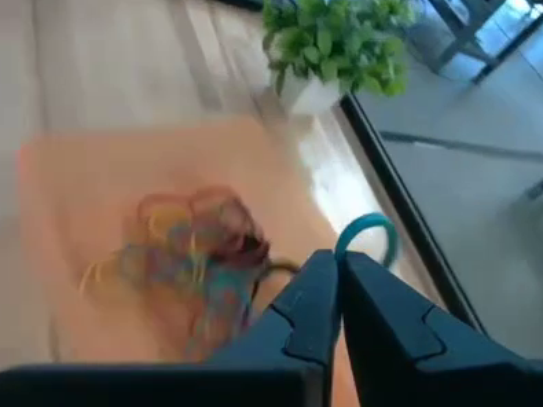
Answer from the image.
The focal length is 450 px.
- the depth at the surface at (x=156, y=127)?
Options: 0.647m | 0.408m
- 0.408m
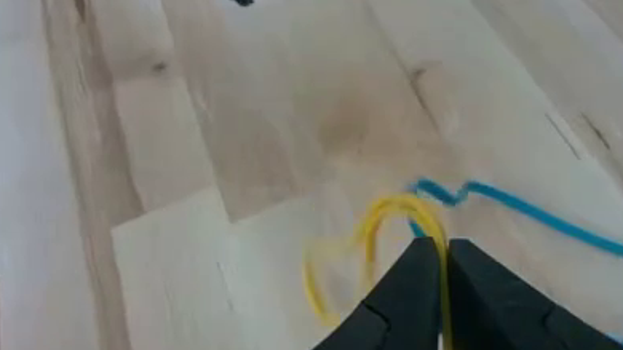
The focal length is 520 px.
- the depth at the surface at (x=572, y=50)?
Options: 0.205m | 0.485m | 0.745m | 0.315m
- 0.205m
